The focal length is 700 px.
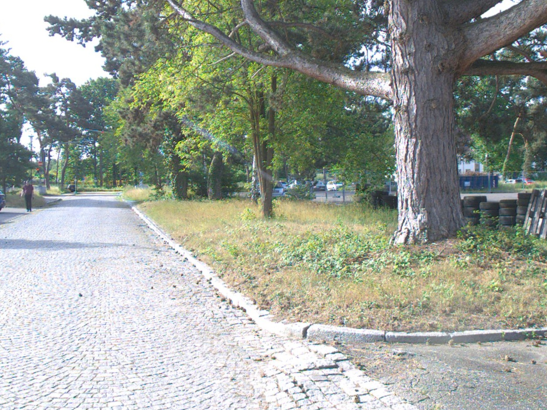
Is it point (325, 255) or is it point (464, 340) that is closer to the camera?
point (464, 340)

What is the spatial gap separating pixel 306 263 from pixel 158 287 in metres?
2.24

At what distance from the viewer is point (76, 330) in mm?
7436

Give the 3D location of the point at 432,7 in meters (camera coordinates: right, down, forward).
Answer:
(2.38, -2.82, 10.44)

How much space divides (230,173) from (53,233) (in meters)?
24.7

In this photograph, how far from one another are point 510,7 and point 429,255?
360 centimetres

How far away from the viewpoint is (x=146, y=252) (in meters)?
15.9

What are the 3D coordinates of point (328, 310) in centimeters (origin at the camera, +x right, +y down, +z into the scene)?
(58, 105, 737)

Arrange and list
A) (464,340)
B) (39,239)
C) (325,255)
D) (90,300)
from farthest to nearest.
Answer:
(39,239), (325,255), (90,300), (464,340)

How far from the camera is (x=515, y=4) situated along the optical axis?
394 inches

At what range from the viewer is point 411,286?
7.84m

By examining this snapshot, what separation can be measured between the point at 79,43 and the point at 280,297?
3106 centimetres

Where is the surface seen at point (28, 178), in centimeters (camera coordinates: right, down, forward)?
(-1817, -184, 5158)

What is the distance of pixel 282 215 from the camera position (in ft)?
72.1

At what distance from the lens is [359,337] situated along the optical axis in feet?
21.9

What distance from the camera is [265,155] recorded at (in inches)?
1003

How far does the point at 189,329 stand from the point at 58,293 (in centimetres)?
328

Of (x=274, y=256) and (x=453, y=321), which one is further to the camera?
(x=274, y=256)

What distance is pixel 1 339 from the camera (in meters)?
6.98

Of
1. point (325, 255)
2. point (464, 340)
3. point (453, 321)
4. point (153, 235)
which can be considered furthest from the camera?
point (153, 235)

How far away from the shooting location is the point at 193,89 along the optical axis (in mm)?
20760

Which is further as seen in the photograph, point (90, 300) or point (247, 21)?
point (247, 21)

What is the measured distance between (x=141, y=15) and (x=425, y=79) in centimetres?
700
